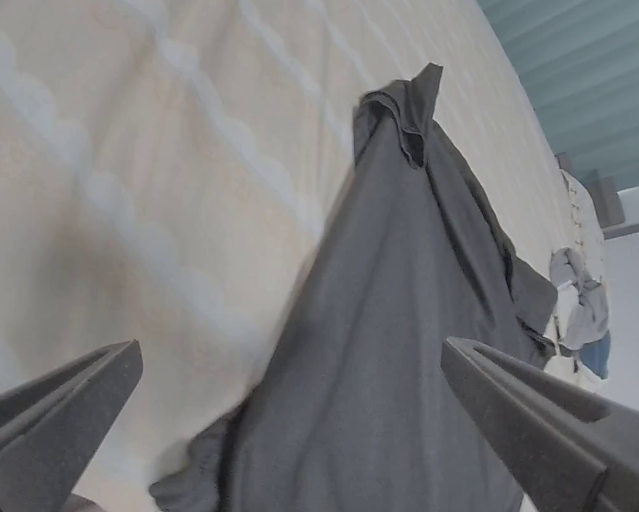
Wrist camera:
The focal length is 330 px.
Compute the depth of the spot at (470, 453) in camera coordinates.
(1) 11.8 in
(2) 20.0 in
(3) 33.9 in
(1) 11.8 in
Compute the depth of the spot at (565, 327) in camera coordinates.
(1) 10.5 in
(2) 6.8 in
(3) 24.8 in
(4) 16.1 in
(3) 24.8 in
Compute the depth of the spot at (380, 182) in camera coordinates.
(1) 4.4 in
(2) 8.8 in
(2) 8.8 in
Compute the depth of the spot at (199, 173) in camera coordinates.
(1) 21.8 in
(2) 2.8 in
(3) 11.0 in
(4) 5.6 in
(4) 5.6 in
